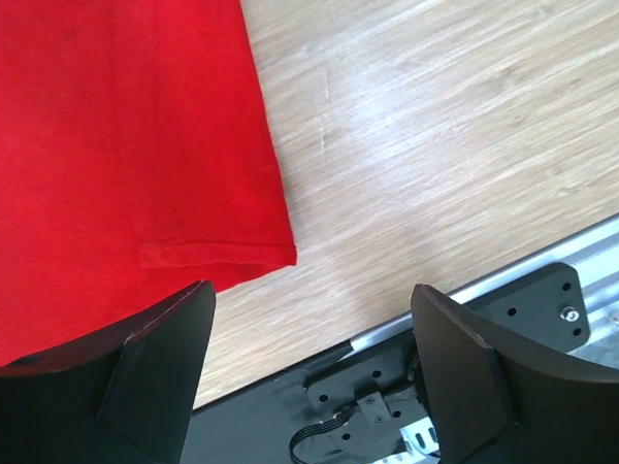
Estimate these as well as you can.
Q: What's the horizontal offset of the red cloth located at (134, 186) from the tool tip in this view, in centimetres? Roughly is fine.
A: Left 10 cm.
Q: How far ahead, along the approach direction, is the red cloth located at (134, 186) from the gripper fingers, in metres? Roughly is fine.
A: 0.09 m.
